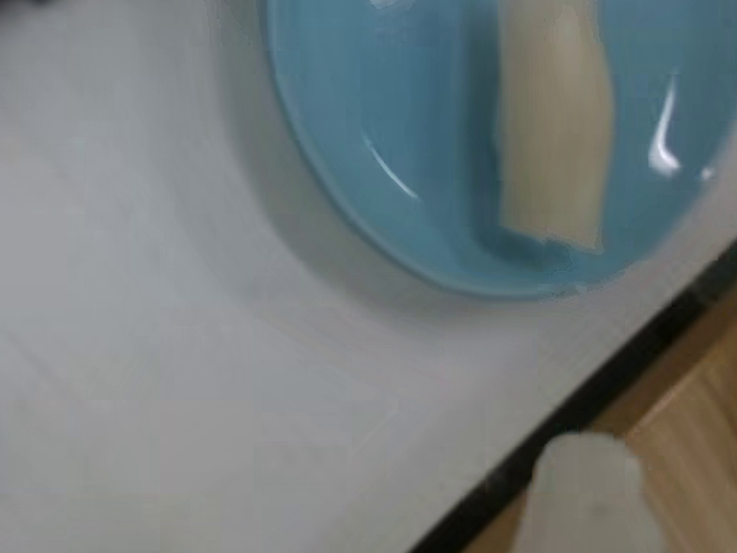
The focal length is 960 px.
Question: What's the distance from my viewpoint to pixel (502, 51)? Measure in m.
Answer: 0.352m

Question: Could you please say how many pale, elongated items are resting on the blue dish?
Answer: There is one pale, elongated item on the blue dish.

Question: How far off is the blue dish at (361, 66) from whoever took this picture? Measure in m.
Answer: 0.346m

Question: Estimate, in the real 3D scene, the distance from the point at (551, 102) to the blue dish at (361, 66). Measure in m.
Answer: 0.070m

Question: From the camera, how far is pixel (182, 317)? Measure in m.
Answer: 0.340m

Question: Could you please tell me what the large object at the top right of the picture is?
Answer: It is a shiny, rounded plate or shallow dish.

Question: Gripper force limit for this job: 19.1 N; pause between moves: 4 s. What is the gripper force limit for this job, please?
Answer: 19.1 N

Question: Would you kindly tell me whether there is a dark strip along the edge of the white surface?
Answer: Yes, there is.

